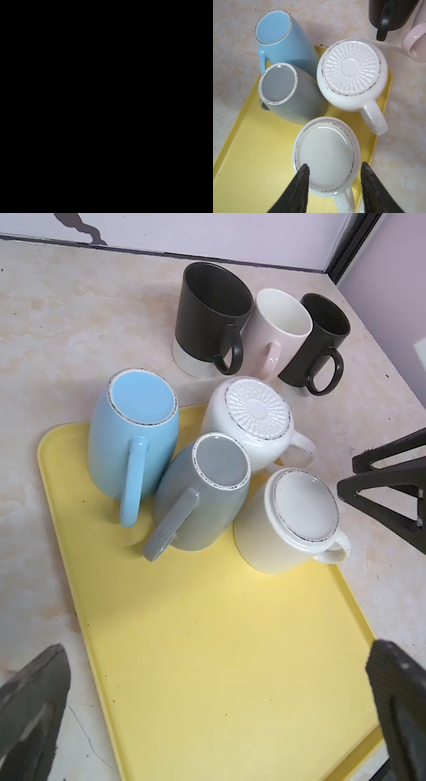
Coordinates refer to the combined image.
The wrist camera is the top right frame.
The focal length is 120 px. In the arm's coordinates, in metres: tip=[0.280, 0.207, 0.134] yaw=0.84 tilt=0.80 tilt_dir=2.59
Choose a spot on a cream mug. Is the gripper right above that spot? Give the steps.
Cream mug: pixel (326, 154)
Where the gripper would land: (338, 161)
Offset right in the picture ~ -0.014 m
Offset up in the picture ~ 0.006 m
Picture right, in the arm's axes = (cos(yaw), sin(yaw)) = (cos(0.84), sin(0.84)) = (0.667, 0.745)
Picture up, in the arm's axes = (-sin(yaw), cos(yaw)) = (-0.745, 0.667)
Move = offset right * picture right + offset up * picture up = -0.014 * (0.667, 0.745) + 0.006 * (-0.745, 0.667) = (-0.014, -0.006) m
New position = tip + move = (0.280, 0.207) + (-0.014, -0.006) = (0.266, 0.201) m
Length of the move = sqrt((-0.014)**2 + (-0.006)**2) = 0.015 m
Lined up (within 0.02 m)? 0.015 < 0.02, so yes
